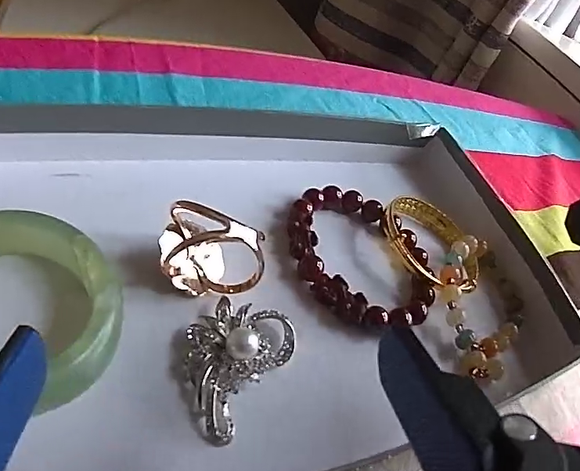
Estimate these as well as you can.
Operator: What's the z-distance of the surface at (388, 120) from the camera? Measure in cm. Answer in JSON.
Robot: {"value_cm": 28.0}
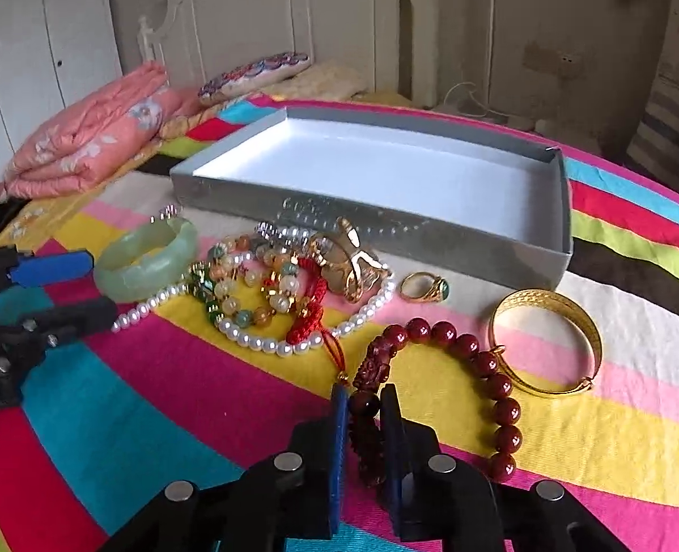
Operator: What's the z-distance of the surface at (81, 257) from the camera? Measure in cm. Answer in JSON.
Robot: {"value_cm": 18.1}
